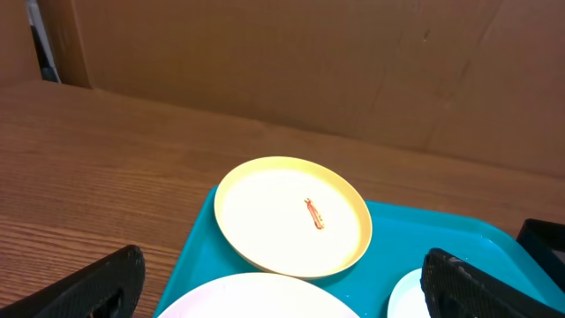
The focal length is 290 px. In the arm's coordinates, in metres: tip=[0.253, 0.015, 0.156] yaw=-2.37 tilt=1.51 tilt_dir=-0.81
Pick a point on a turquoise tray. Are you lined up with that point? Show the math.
Turquoise tray: at (410, 230)
Where the gripper would land, going straight down: below the image
Offset right in the image ≈ 0.201 m
Offset up in the image ≈ 0.218 m
Image right, in the arm's axes = (cos(yaw), sin(yaw)) = (cos(-2.37), sin(-2.37)) = (-0.717, -0.697)
Image up, in the arm's axes = (-sin(yaw), cos(yaw)) = (0.697, -0.717)
Move = offset right * image right + offset up * image up = 0.201 * (-0.717, -0.697) + 0.218 * (0.697, -0.717) = (0.008, -0.296) m
Goal = tip + move = (0.253, 0.015) + (0.008, -0.296) = (0.261, -0.281) m
Distance to move = sqrt(0.008^2 + (-0.296)^2) = 0.296 m
Lined up (within 0.02 m)? 0.296 >= 0.02, so no
